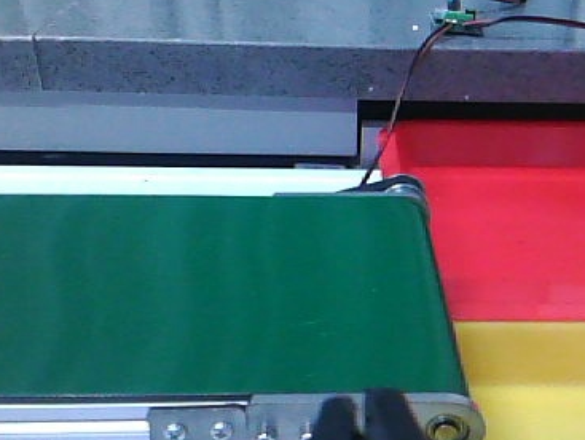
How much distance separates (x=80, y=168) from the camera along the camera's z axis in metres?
0.597

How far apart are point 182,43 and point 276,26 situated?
74 millimetres

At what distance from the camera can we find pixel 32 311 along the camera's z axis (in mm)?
315

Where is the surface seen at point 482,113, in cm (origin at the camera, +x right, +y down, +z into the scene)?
(14.0, -7.8, 57.2)

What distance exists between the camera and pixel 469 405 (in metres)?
0.263

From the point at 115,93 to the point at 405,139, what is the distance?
0.683 feet

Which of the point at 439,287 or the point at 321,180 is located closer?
the point at 439,287

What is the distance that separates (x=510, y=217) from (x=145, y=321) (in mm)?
292

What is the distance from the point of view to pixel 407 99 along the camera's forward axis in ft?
1.823

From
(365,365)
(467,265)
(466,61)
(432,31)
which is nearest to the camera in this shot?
(365,365)

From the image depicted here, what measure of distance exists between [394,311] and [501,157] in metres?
0.301

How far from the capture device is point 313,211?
38.3 cm

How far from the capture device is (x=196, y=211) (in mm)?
385

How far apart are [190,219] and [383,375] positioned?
5.60 inches

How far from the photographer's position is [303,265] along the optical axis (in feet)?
1.119

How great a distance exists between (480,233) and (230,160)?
206 millimetres

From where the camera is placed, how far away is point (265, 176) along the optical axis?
0.580 meters

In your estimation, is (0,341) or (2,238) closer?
(0,341)

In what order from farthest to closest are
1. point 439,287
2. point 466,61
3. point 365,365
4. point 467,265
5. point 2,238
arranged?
point 466,61
point 467,265
point 2,238
point 439,287
point 365,365

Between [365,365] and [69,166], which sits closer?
[365,365]

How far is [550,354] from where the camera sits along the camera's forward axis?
0.362 meters

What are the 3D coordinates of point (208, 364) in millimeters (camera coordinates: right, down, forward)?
(-30, 52, 283)

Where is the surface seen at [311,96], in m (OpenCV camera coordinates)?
(0.014, -0.087, 0.556)
